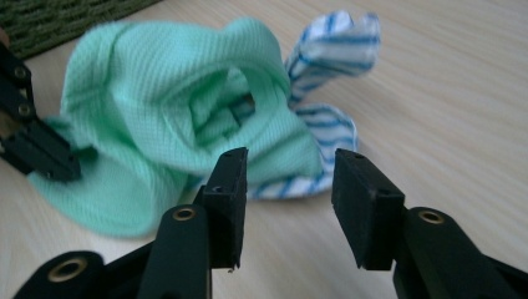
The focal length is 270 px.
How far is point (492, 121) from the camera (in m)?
0.180
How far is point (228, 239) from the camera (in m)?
0.074
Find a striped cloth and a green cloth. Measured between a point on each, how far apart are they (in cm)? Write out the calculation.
Striped cloth: at (336, 47), depth ≈ 15.2 cm
Green cloth: at (158, 74), depth ≈ 13.4 cm
Gap in the image plane ≈ 9.5 cm
Depth gap = 15.2 − 13.4 = 1.8 cm
Distance = √(gap in the image plane² + depth gap²) = √(9.5² + 1.8²) = 9.7 cm
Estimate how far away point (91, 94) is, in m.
0.145
